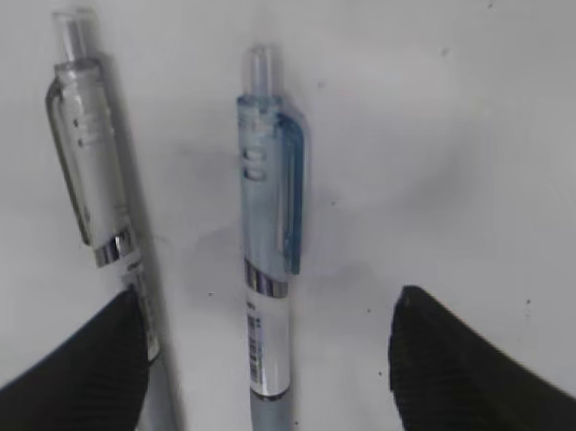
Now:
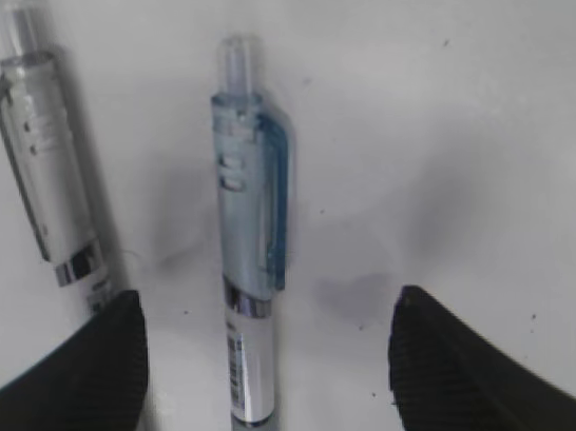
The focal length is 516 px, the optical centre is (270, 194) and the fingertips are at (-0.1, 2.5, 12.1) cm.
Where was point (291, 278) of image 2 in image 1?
[306, 263]
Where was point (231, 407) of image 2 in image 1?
[250, 381]
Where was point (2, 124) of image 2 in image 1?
[53, 121]
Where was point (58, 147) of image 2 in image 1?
[102, 141]
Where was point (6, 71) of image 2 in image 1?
[60, 74]
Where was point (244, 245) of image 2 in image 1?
[264, 230]
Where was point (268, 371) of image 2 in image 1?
[284, 348]
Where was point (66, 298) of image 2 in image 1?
[104, 277]
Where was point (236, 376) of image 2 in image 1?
[255, 352]
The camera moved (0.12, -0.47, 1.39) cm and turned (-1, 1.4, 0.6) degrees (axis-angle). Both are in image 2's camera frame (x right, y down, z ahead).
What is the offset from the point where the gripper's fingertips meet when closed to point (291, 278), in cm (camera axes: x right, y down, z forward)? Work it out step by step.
Match in image 1: (306, 263)
Lens distortion: small
Corrected for the turn = (306, 263) rotated by (1, -1.4, -0.6) degrees = (294, 253)
Parallax in y = 253 - 278 = -25 px
Pixels from centre = 253 - 194 = 59 px
Depth = (focal length · move down - pixels from centre · move ahead) / parallax = (516 · (-0.47) - 59 · 1.39) / (-25) = (-242.52 - 82.01) / (-25) = -324.53 / (-25) = 13.0 cm
Right of the camera = (x - centre x) · depth / focal length = (291 - 270) · 13.0 / 516 = 0.5 cm
Down from the camera = (y - centre y) · depth / focal length = (278 - 194) · 13.0 / 516 = 2.1 cm
From the fingertips = (right, down, depth) - fingertips = (0.5, 2.1, 13.0) - (-0.1, 2.5, 12.1) = (0.6, -0.4, 0.9) cm
Between the fingers? maybe
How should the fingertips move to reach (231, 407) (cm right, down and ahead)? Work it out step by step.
Match in image 1: (250, 381)
Lens distortion: small
Corrected for the turn = (250, 381) rotated by (1, -1.4, -0.6) degrees = (239, 371)
Parallax in y = 371 - 407 = -36 px
Pixels from centre = 371 - 194 = 177 px
Depth = (focal length · move down - pixels from centre · move ahead) / parallax = (516 · (-0.47) - 177 · 1.39) / (-36) = (-242.52 - 246.03) / (-36) = -488.55 / (-36) = 13.6 cm
Right of the camera = (x - centre x) · depth / focal length = (231 - 270) · 13.6 / 516 = -1.0 cm
Down from the camera = (y - centre y) · depth / focal length = (407 - 194) · 13.6 / 516 = 5.6 cm
From the fingertips = (right, down, depth) - fingertips = (-1.0, 5.6, 13.6) - (-0.1, 2.5, 12.1) = (-0.9, 3.1, 1.5) cm
Between the fingers? no
